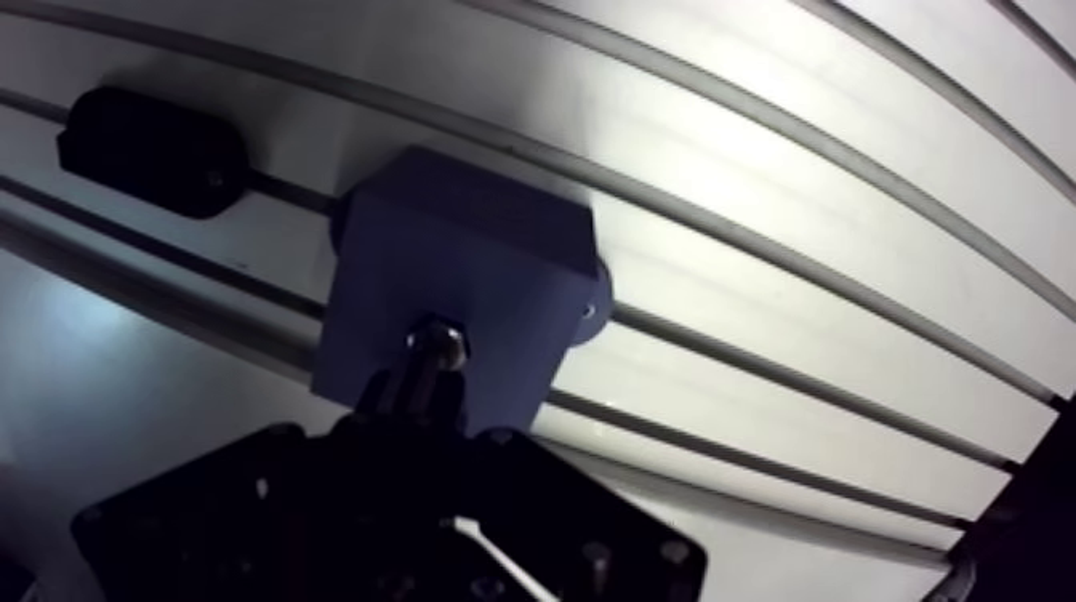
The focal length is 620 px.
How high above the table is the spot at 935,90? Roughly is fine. Its height is 0.00 m.
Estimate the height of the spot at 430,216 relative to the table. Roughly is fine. It's 0.07 m up.
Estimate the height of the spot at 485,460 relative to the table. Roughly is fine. It's 0.13 m up.
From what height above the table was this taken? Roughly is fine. The camera is at 0.23 m.
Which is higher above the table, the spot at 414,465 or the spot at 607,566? It's the spot at 607,566.
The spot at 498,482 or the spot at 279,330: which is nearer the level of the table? It's the spot at 279,330.
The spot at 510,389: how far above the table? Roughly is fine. It's 0.07 m up.
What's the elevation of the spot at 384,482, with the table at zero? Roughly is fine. It's 0.15 m up.
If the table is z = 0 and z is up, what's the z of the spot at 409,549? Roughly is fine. Its height is 0.17 m.
